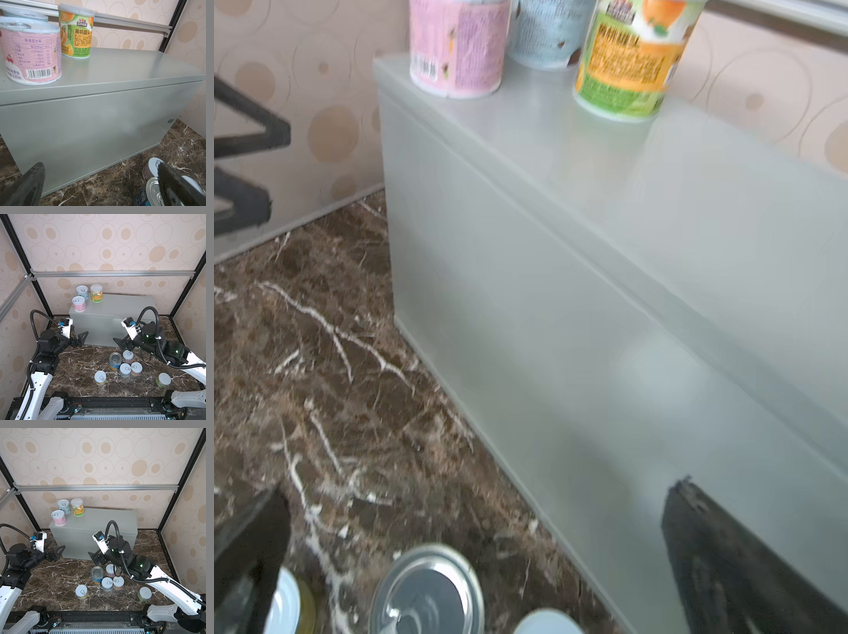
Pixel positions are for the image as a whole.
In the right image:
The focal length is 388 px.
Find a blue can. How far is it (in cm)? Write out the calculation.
Pixel: (428, 589)
Edge pixels: (377, 588), (480, 588)
Apparent span = 480 - 377 = 103 px
Actual span ~ 7.9 cm
Distance = focal length * actual span / apparent span = 388 * 7.9 / 103 = 29.8 cm
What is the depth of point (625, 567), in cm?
33.2
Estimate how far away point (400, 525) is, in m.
0.42
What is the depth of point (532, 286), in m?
0.28
